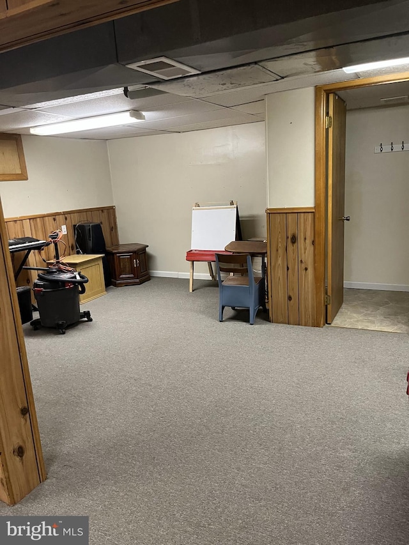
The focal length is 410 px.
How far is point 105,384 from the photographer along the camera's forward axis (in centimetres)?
312

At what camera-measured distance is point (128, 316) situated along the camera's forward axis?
15.3ft

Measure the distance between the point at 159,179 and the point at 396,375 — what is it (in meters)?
4.37

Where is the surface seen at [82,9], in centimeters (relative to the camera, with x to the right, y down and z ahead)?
(-36, -77, 119)

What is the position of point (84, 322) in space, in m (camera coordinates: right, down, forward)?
(-1.35, 0.57, 4.55)

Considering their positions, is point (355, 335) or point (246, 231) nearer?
point (355, 335)

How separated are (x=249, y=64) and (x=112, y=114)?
305 cm

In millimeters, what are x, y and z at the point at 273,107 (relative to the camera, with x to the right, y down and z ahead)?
(633, -1510, 3697)

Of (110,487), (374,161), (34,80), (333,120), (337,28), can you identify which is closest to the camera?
(337,28)

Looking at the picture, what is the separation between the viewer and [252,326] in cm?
410

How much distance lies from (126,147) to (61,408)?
4.49 m

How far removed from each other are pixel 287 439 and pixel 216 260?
2.17m

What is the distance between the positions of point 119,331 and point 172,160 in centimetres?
291

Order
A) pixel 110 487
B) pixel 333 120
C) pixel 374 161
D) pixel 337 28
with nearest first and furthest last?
pixel 337 28, pixel 110 487, pixel 333 120, pixel 374 161

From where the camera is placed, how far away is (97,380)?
10.5 ft

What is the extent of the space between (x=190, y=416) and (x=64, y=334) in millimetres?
2175

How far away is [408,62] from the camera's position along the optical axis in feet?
9.21

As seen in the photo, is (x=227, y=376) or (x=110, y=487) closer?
(x=110, y=487)

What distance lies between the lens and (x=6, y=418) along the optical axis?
1.91 m

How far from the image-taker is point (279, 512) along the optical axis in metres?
1.83

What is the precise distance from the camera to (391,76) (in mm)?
3266

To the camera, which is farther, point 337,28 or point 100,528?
point 100,528

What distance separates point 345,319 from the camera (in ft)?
13.7
